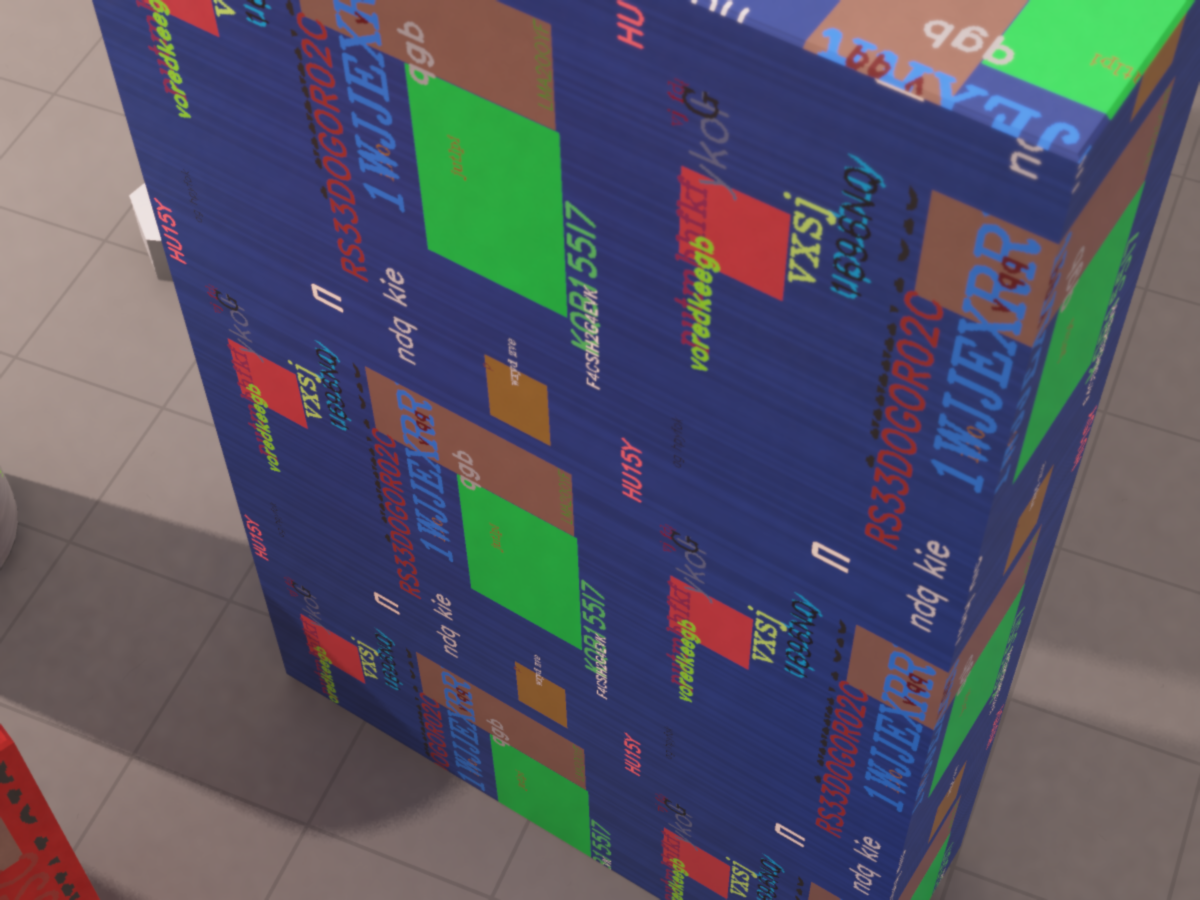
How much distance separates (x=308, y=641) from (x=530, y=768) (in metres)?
0.076

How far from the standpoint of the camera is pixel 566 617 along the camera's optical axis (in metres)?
0.437

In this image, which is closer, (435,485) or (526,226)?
(526,226)

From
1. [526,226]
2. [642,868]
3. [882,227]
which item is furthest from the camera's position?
[642,868]

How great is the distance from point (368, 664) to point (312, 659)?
2.9 centimetres

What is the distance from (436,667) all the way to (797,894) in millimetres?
109

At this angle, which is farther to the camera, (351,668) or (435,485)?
(351,668)

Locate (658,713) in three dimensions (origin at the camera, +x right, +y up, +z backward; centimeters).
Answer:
(1.3, -6.1, -44.5)

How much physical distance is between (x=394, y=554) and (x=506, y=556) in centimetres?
4.4

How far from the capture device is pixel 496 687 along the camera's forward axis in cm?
48.9

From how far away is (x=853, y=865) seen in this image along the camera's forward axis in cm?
44.3

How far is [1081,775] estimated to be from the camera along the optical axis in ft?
1.799

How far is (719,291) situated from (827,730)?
12.4cm

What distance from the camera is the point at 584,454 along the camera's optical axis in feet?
1.252

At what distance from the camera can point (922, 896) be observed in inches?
19.92

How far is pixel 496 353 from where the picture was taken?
374mm

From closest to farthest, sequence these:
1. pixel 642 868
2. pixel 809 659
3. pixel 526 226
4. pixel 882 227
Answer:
pixel 882 227, pixel 526 226, pixel 809 659, pixel 642 868

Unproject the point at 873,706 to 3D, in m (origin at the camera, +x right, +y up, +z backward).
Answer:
(0.055, -0.051, -0.387)

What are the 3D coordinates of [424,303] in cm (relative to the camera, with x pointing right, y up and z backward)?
(-3.4, 2.8, -37.6)

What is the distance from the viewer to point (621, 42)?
289 millimetres

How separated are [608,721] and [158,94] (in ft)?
0.600

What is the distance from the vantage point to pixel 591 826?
0.518 metres
